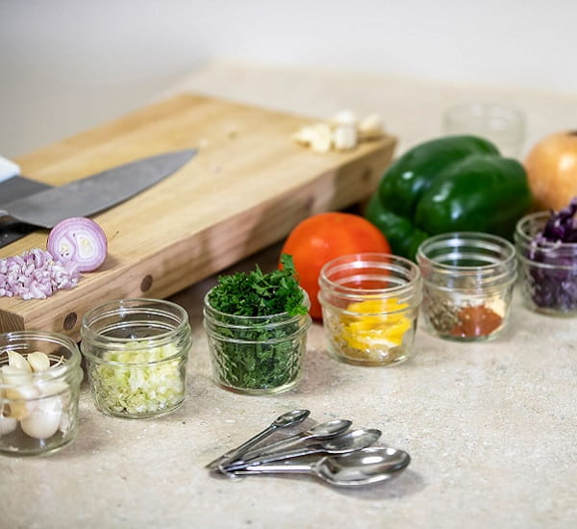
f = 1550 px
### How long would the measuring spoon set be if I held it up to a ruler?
Estimated 12.0 centimeters.

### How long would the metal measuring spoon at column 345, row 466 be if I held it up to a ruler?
Estimated 10.3 centimeters.

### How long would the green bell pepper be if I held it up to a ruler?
Estimated 12.5 centimeters.

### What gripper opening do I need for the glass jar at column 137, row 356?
That'd be about 7.4 centimeters.

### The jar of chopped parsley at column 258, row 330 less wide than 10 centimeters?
yep

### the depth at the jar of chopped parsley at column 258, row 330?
Its depth is about 98.3 centimeters.

